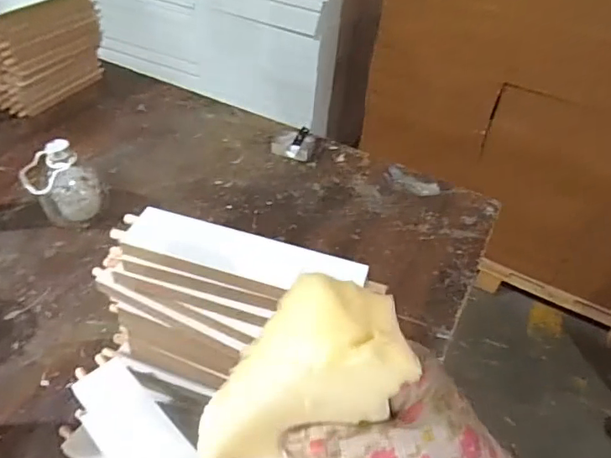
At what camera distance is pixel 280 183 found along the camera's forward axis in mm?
856

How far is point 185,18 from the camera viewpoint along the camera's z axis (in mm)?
1672

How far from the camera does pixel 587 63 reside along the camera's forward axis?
125.3 centimetres

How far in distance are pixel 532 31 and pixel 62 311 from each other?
1.23 m

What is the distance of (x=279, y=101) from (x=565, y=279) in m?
1.15

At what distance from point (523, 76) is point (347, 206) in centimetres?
80.8

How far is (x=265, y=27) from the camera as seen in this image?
5.277 ft

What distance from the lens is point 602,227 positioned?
1641mm

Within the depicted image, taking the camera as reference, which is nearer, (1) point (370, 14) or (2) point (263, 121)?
(2) point (263, 121)

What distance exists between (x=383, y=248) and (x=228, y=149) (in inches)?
13.55

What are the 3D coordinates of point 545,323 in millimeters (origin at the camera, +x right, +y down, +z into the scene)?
(769, 303, 1639)

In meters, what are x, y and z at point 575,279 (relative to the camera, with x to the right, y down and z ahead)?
(0.912, 0.172, 1.727)

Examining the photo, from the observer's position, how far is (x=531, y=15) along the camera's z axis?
1260 millimetres

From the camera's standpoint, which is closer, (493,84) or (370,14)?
(493,84)

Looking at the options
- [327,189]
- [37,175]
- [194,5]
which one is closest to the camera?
[37,175]

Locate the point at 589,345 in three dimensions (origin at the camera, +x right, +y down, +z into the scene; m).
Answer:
(0.913, 0.374, 1.643)

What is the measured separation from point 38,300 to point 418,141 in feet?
3.98

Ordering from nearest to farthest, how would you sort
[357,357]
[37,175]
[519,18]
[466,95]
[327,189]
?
1. [357,357]
2. [37,175]
3. [327,189]
4. [519,18]
5. [466,95]

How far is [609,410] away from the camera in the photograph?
1449 millimetres

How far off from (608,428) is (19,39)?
1.71 meters

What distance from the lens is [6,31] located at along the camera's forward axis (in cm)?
86.4

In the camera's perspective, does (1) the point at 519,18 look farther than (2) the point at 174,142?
Yes

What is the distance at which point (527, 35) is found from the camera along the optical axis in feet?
4.21
